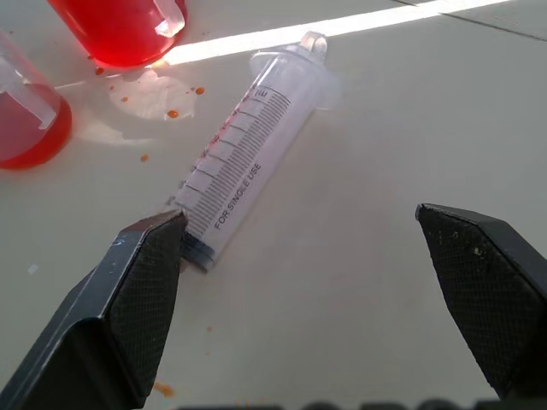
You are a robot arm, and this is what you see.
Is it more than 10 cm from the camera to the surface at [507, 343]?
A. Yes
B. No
B. No
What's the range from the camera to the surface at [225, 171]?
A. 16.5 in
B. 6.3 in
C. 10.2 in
B. 6.3 in
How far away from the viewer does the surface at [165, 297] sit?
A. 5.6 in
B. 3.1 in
B. 3.1 in
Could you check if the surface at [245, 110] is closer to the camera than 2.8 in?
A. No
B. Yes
A. No
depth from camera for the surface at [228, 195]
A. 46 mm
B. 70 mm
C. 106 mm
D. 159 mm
D. 159 mm
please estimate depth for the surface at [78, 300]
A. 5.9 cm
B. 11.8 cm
A. 5.9 cm
